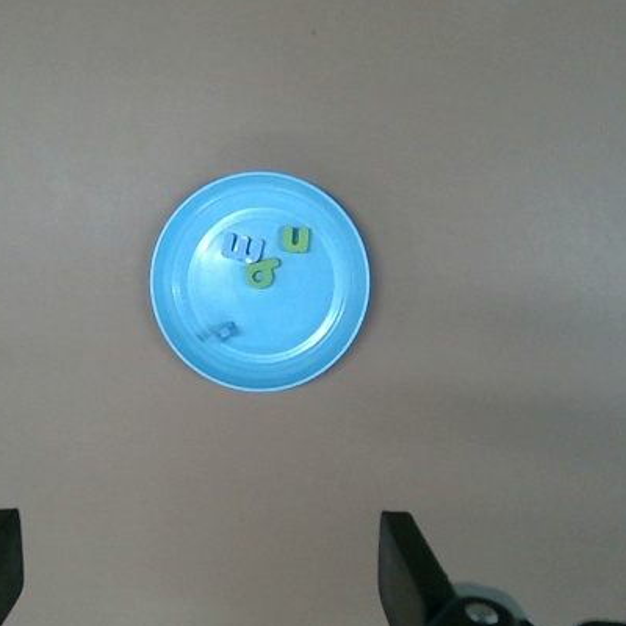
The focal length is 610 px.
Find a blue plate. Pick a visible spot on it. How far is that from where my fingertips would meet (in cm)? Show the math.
Where the fingertips would meet: at (200, 545), depth ≈ 16.4 cm
Blue plate: at (312, 312), depth ≈ 56.2 cm
Ahead = object depth - fingertip depth = 56.2 - 16.4 = 39.8 cm
Right of the fingertips ≈ 7.9 cm
Down from the fingertips ≈ -6.6 cm
Straight-line distance = √(ahead² + right² + down²) = √(39.8² + 7.9² + (-6.6)²) = 41.1 cm
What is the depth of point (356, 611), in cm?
59.6
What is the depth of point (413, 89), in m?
0.539
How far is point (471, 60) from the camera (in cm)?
53.1
